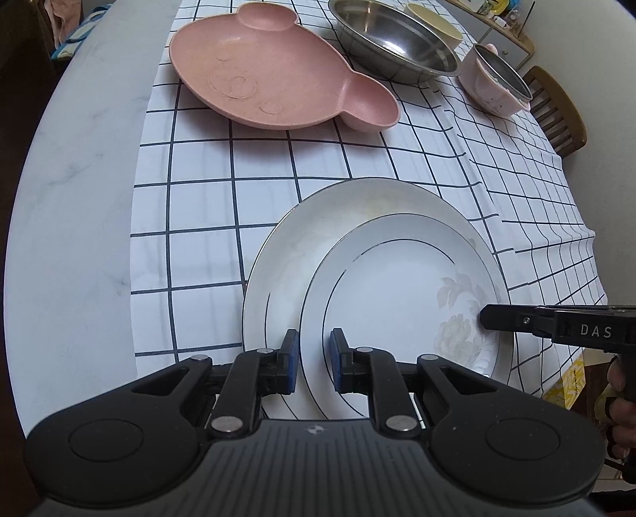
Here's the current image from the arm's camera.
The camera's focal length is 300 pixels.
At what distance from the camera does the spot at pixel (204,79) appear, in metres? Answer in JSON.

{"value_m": 0.216}

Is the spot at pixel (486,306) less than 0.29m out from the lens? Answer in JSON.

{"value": true}

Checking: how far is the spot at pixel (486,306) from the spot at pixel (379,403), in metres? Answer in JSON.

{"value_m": 0.160}

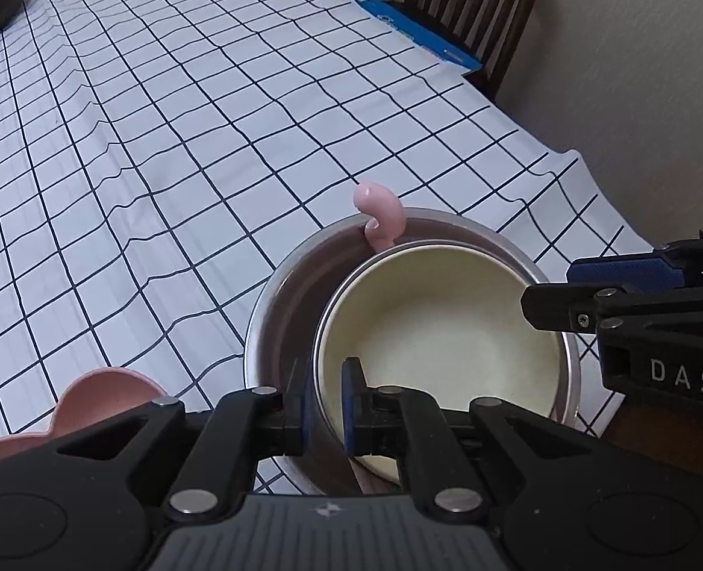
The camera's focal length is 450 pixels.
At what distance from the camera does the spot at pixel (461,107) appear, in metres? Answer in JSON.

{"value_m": 0.403}

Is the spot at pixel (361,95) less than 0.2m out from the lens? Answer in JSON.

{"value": false}

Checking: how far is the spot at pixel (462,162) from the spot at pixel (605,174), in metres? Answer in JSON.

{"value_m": 0.817}

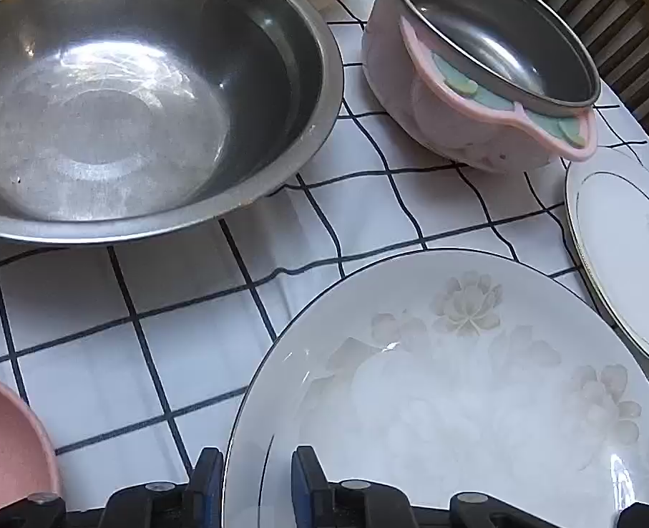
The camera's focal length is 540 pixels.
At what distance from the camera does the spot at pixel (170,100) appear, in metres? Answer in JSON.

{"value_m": 0.238}

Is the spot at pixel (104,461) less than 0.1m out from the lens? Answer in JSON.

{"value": false}

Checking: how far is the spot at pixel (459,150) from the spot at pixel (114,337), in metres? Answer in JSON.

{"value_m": 0.172}

